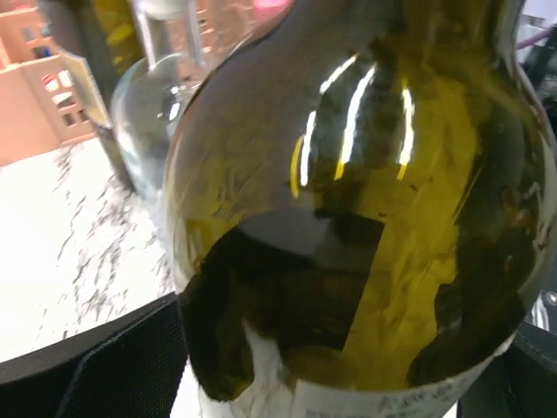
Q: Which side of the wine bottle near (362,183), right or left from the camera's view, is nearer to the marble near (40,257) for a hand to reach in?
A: left
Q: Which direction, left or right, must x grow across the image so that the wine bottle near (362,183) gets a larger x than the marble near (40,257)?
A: right
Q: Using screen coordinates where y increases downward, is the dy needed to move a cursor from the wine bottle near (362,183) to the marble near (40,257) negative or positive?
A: positive
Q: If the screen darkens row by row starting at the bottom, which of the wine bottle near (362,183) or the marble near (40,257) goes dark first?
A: the marble
